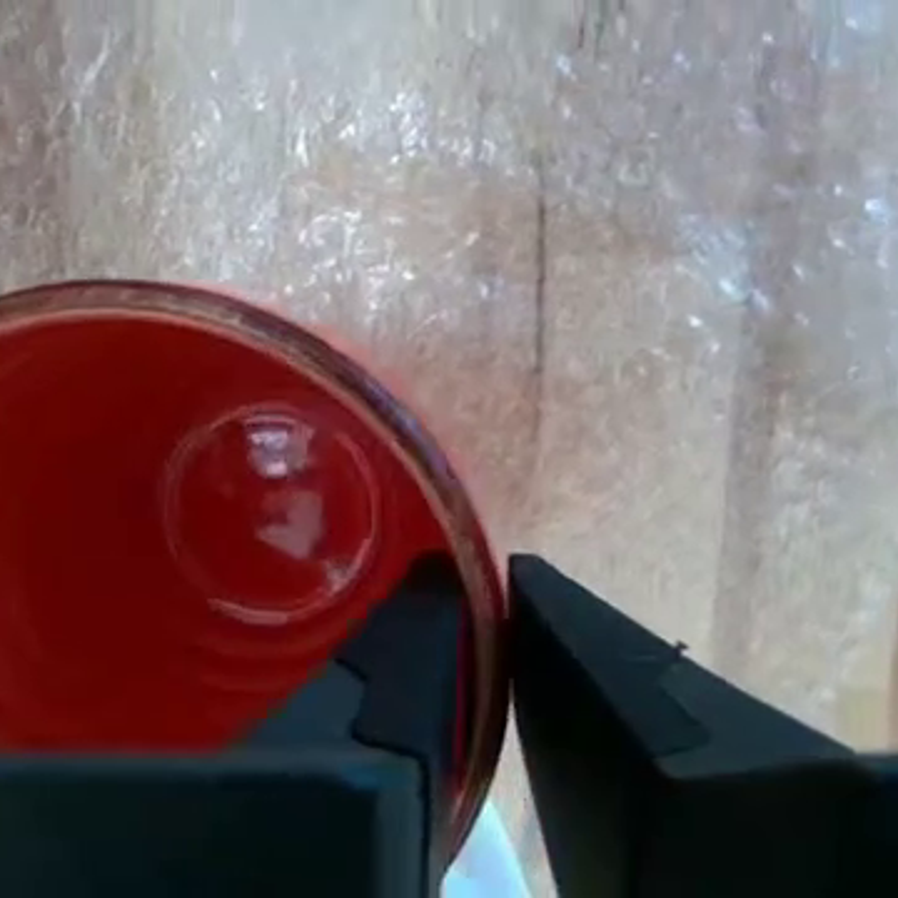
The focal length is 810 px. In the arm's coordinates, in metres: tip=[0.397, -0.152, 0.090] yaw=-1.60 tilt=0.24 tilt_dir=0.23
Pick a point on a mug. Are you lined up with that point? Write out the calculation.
Mug: at (111, 550)
Spot straight below the gripper: (479, 498)
Error right in the picture ≈ -0.070 m
Error up in the picture ≈ -0.003 m
Picture right, in the arm's axes = (cos(yaw), sin(yaw)) = (cos(-1.60), sin(-1.60)) = (-0.029, -1.000)
Picture up, in the arm's axes = (-sin(yaw), cos(yaw)) = (1.000, -0.029)
Move = error right × picture right + error up × picture up = -0.070 × (-0.029, -1.000) + (-0.003) × (1.000, -0.029) = (-0.001, 0.070) m
Target = tip + move = (0.397, -0.152) + (-0.001, 0.070) = (0.396, -0.082) m
Distance to move = √((-0.001)² + 0.070²) = 0.070 m
Lined up (within 0.02 m)? 0.070 ≥ 0.02, so no
